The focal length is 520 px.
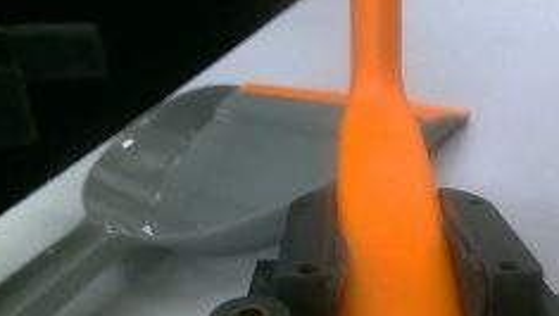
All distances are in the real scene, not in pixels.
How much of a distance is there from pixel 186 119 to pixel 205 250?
142 mm

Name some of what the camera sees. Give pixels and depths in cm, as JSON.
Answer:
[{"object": "handle", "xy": [384, 155], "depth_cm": 9.7}]

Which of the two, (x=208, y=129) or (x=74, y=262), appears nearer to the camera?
(x=74, y=262)

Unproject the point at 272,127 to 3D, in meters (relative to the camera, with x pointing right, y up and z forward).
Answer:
(-0.003, 0.018, 0.308)

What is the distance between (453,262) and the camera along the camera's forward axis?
0.285 feet

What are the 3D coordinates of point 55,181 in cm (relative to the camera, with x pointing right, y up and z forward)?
(-15.7, -1.8, 38.7)

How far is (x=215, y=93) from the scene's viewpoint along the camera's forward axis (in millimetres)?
358

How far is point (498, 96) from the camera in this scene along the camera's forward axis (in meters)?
0.248

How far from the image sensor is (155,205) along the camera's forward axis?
0.279 meters

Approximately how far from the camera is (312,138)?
0.915ft

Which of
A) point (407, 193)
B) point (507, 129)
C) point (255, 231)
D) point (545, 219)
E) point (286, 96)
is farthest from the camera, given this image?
point (286, 96)

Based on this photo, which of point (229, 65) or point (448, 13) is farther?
point (229, 65)

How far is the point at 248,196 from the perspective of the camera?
0.871 ft

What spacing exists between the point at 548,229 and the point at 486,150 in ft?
0.180

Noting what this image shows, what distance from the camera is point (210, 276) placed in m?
0.229

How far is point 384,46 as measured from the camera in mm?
126

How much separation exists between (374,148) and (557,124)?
0.153 m

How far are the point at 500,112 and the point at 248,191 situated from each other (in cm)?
13.0
